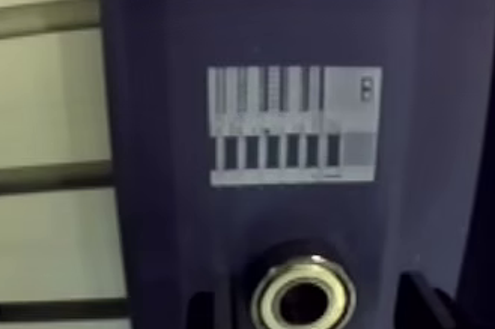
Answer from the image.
[request] wondering how long the printed label is
[reply] 5.0 centimetres
[request] How far from the camera would you say the dark blue tray is?
[reply] 15.9 centimetres
[request] If I'm looking through this camera, how far away is the printed label?
[reply] 16.3 centimetres
